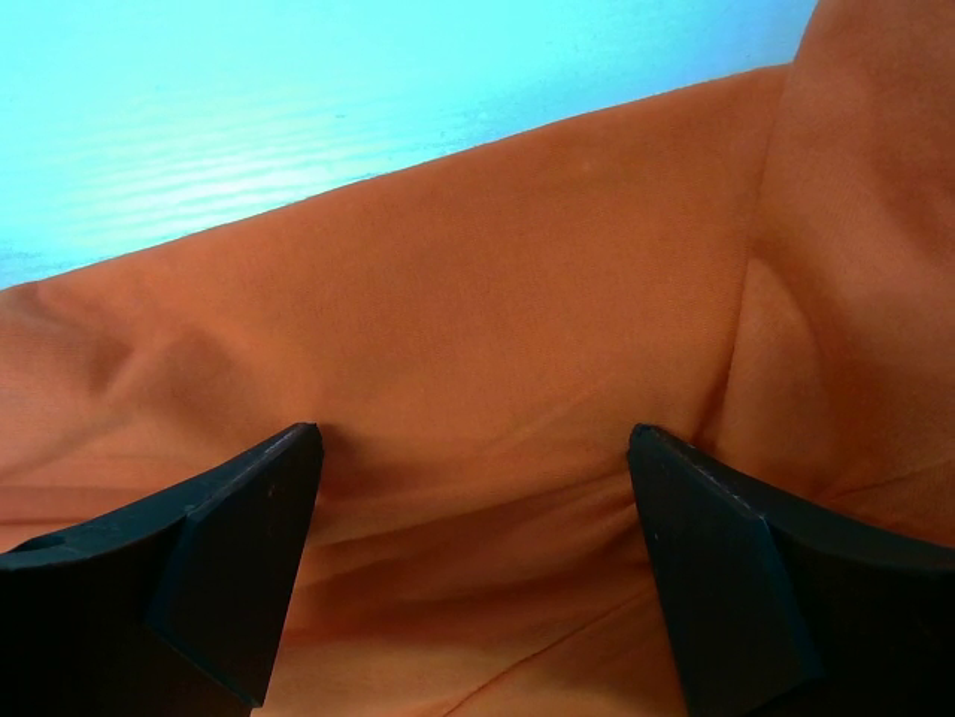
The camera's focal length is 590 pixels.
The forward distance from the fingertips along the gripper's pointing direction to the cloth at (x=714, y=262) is 24 mm.
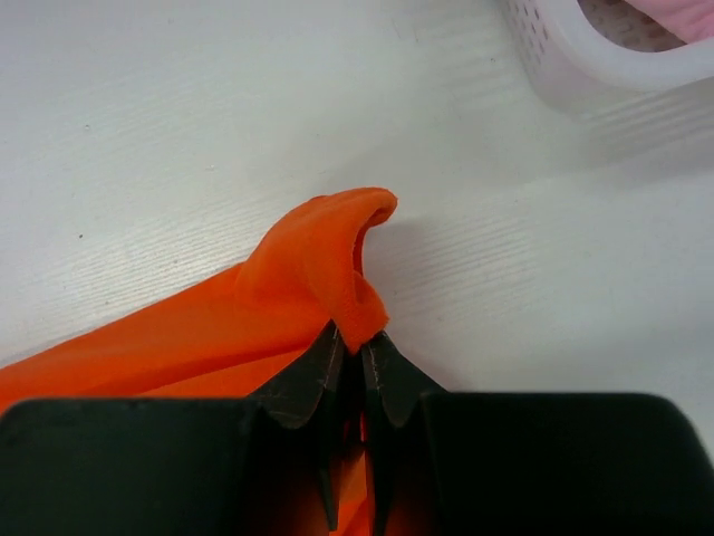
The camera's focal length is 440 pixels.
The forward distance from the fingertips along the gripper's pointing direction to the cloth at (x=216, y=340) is 45 mm.
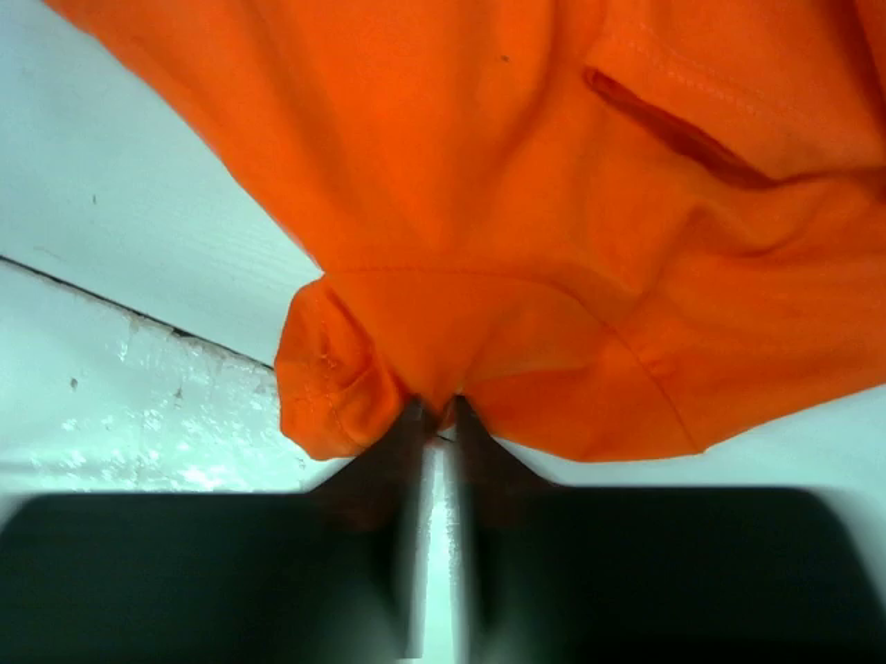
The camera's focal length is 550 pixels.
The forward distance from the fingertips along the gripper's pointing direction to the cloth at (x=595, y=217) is 76 mm.
